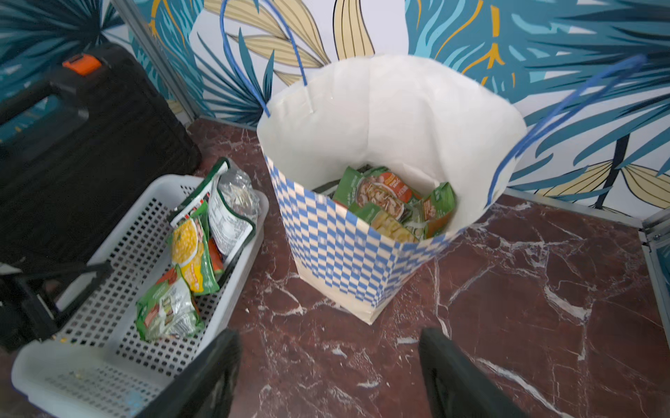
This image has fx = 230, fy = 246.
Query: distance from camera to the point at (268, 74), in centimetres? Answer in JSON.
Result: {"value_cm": 57.2}
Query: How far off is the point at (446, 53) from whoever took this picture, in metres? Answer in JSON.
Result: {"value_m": 0.403}
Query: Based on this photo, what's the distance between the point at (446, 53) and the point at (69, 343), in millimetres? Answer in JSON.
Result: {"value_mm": 760}
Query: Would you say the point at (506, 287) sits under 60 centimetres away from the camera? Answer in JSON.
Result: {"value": true}
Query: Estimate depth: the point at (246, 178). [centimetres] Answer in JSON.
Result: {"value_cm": 42.9}
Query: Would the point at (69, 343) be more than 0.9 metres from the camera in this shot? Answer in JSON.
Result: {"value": false}
